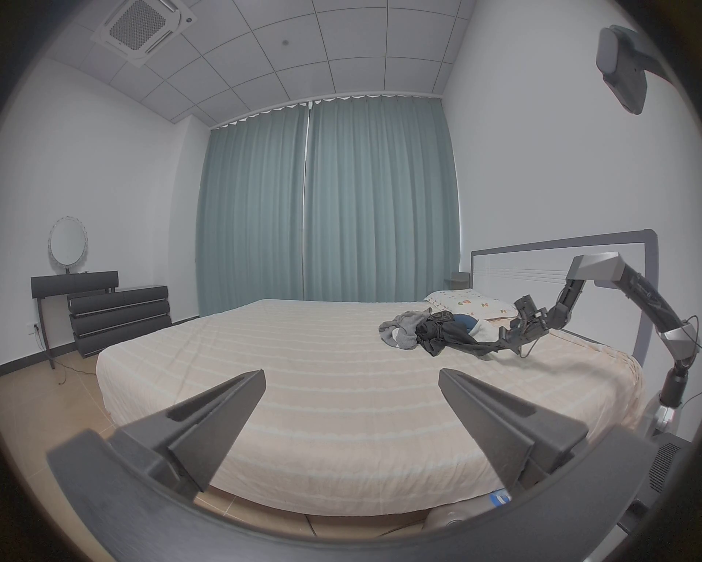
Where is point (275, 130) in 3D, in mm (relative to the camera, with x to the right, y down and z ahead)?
(-947, -1906, 1919)

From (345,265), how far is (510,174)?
1.62 m

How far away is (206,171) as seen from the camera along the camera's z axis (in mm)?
2050

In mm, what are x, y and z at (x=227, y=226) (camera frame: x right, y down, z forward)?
(-1516, -674, 2063)

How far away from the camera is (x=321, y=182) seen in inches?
75.51

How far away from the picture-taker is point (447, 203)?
1.80 meters

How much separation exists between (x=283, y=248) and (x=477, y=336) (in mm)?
1930

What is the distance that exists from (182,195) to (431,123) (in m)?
3.21

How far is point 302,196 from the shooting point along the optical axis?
76.65 inches

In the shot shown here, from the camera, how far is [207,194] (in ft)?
6.78

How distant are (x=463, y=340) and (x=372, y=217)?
154.7 cm

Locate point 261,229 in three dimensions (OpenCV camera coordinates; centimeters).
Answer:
(-101.3, -58.4, 202.0)

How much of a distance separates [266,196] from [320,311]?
1.57 m

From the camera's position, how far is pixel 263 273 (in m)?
2.06

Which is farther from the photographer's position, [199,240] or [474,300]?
[199,240]

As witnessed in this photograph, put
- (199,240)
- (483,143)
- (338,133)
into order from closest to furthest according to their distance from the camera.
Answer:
(483,143) < (338,133) < (199,240)

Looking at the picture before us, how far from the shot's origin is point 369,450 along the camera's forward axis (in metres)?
0.26

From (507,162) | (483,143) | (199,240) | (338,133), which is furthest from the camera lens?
(199,240)

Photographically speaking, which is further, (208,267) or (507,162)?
(208,267)

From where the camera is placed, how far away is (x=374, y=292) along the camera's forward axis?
76.56 inches

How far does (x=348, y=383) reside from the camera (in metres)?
0.47

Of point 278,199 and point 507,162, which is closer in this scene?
point 507,162

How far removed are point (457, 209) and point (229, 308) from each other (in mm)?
2934
